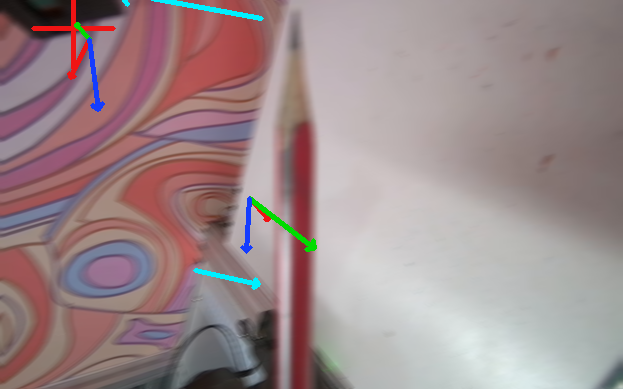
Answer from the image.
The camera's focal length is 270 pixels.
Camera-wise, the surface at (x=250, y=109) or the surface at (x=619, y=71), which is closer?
The surface at (x=619, y=71)

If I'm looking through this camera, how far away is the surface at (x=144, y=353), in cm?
50.2 cm

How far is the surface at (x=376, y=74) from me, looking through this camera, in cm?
27.9 cm

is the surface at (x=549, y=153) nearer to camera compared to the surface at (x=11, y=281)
Yes

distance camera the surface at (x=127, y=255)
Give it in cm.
41.5 cm

